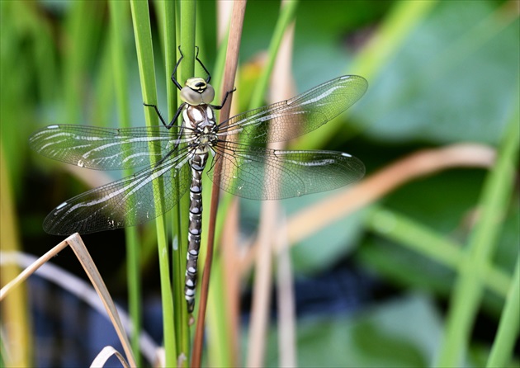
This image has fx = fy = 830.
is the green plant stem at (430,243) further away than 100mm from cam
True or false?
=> True.
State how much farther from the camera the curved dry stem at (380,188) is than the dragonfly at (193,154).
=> 109mm.
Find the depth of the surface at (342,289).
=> 380mm.
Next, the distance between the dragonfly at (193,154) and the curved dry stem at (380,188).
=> 128mm.
